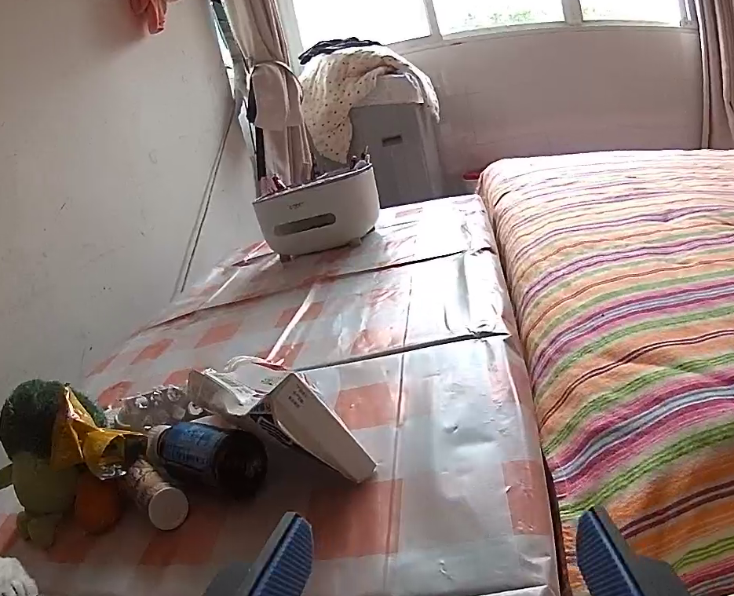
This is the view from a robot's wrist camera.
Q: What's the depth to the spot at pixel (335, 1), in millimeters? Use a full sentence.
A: The spot at pixel (335, 1) is at a depth of 2402 millimeters.
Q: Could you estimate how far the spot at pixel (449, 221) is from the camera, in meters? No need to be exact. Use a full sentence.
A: The spot at pixel (449, 221) is at a depth of 0.79 meters.
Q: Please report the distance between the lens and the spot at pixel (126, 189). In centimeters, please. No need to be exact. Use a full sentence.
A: Along the camera's viewing axis, the spot at pixel (126, 189) is 103 centimeters out.
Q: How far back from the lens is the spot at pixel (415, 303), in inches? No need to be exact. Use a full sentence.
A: Measured from the camera, the spot at pixel (415, 303) is 20 inches away.
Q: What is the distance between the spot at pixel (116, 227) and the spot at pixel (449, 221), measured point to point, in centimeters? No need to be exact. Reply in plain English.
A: Straight-line distance, the spot at pixel (116, 227) to the spot at pixel (449, 221): 72 centimeters.
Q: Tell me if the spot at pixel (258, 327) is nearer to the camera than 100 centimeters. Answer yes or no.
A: yes
